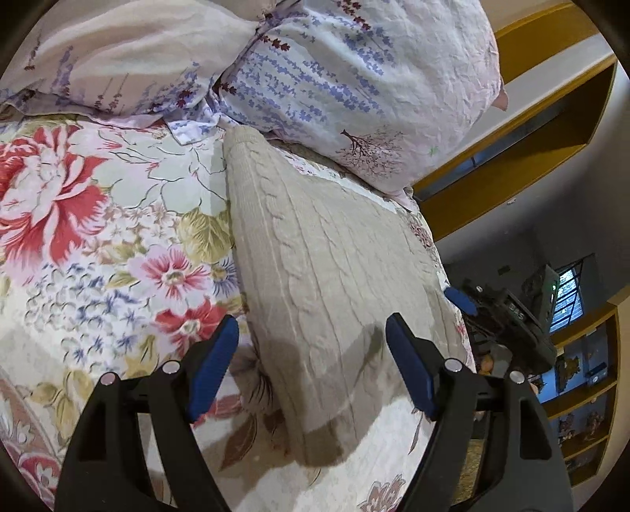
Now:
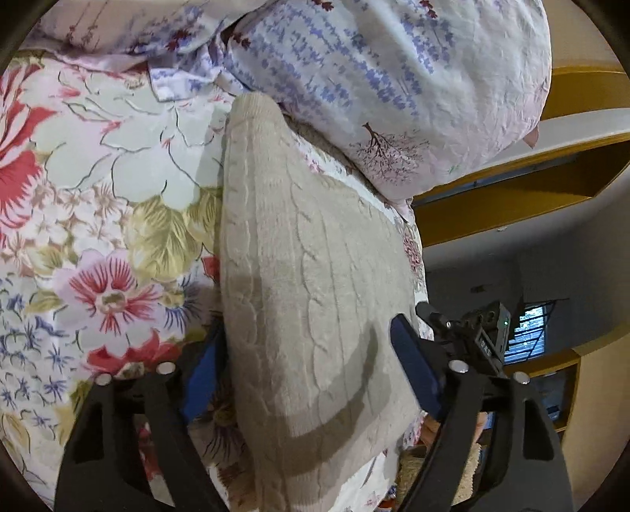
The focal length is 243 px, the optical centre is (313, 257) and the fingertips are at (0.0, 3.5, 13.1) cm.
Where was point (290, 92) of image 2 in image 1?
[276, 121]
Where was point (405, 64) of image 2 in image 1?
[358, 75]
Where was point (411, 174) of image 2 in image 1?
[397, 164]
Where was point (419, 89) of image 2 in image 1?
[376, 91]
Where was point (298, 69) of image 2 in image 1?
[277, 102]
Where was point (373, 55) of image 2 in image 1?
[331, 75]
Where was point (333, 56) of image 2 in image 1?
[301, 85]
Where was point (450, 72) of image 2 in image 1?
[397, 69]
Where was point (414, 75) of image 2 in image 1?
[368, 80]
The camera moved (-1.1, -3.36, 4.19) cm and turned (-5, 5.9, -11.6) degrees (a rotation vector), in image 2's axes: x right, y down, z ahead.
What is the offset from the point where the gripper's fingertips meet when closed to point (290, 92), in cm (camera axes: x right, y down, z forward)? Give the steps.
Same point in image 1: (276, 121)
Lens distortion: too large to triangulate
Depth by eye ≈ 16.7 cm
Right of the camera ≈ -1.9 cm
Down from the camera ≈ -13.6 cm
From the fingertips = (right, down, depth) − fingertips = (-1.9, -13.6, 16.7) − (0.0, 3.5, 13.1) = (-1.9, -17.1, 3.6) cm
Would closing now pinch that exact spot? no
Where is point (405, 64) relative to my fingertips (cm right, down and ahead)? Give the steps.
Same point in image 1: (358, 75)
Lens distortion: too large to triangulate
Depth by eye ≈ 14.7 cm
Right of the camera ≈ 7.9 cm
Down from the camera ≈ -16.4 cm
From the fingertips = (right, down, depth) − fingertips = (7.9, -16.4, 14.7) − (0.0, 3.5, 13.1) = (7.9, -19.9, 1.6) cm
Would closing now pinch that exact spot? no
